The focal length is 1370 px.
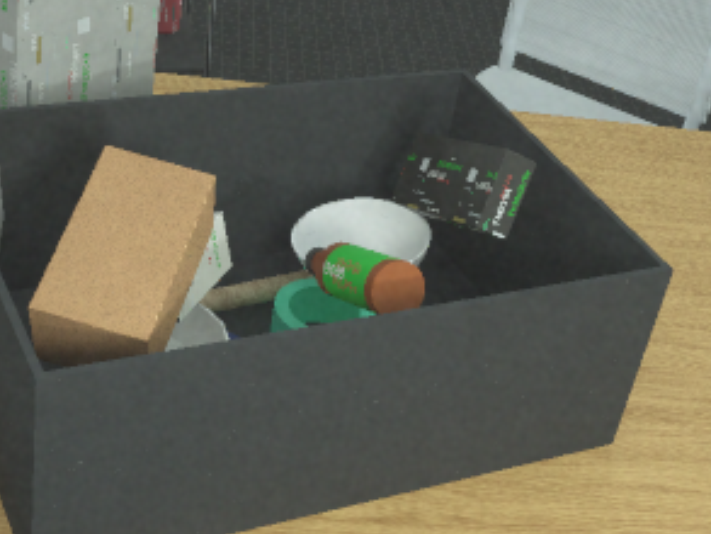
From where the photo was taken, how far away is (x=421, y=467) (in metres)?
1.286

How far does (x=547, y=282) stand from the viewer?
1.457 metres

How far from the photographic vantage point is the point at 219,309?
1.461 metres

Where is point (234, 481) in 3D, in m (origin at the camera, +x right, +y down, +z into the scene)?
(-0.105, 0.185, 1.182)

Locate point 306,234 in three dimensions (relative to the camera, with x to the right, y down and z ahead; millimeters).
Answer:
(-53, -35, 1490)

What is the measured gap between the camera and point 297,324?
1403 millimetres

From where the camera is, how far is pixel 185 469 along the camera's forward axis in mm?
1146

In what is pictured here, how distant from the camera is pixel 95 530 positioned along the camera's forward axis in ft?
3.745

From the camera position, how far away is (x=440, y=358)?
1207 millimetres

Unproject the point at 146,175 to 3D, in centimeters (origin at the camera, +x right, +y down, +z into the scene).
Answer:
(-18.1, -7.9, 119.1)

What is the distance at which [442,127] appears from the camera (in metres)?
1.587

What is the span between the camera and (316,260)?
134.2 centimetres
